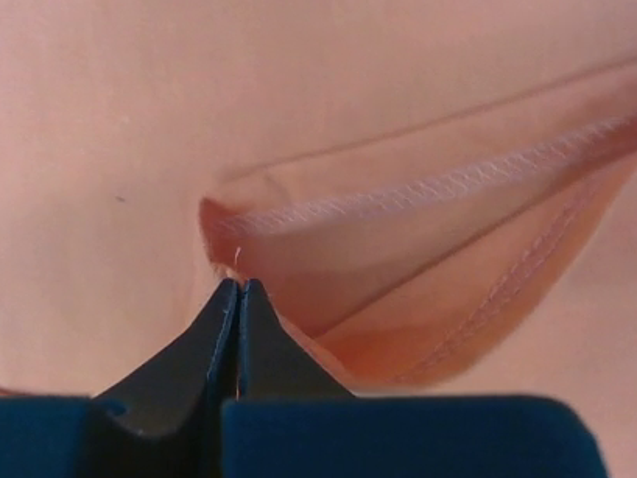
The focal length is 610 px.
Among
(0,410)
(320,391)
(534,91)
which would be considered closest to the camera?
(0,410)

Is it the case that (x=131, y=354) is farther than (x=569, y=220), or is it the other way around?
(x=131, y=354)

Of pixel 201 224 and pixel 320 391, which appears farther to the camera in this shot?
pixel 201 224

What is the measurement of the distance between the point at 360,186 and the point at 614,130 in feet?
0.196

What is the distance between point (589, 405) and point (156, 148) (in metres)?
0.137

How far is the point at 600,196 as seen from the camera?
15.1cm

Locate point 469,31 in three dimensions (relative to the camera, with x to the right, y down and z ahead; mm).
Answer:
(35, -48, 144)

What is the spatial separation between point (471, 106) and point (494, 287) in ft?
0.154

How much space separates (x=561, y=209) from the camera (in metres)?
0.153

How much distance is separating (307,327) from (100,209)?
0.070m

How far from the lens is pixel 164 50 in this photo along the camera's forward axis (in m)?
0.157

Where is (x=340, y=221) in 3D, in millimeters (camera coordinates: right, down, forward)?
(5, -5, 163)

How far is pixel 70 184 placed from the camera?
17.6cm

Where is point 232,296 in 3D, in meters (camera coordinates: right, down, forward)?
(-0.019, 0.012, 0.131)

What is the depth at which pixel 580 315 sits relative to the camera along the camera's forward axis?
0.162m

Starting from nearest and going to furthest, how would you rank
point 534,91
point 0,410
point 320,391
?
point 0,410 < point 320,391 < point 534,91

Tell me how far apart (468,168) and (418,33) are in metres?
0.035

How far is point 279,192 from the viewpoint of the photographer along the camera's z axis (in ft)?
0.535

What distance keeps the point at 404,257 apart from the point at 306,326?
0.035 m

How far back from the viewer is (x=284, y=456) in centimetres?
3.3

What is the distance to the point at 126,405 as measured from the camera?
0.246ft

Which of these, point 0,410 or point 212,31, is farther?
point 212,31

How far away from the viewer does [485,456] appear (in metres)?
0.034
